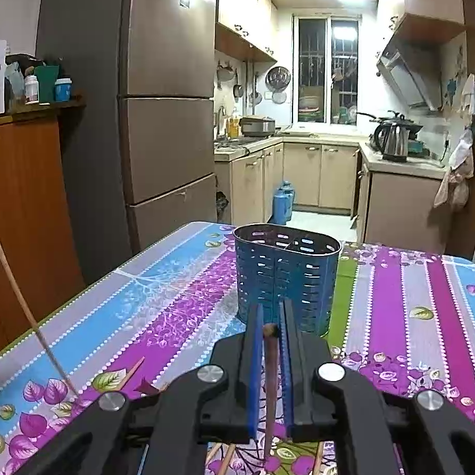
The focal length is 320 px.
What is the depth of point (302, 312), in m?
0.432
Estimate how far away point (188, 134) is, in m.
1.199
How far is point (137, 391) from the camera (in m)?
0.341
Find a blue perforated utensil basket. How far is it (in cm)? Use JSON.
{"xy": [282, 261], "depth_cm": 41.4}
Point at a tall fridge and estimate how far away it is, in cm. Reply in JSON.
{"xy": [129, 23], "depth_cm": 74.7}
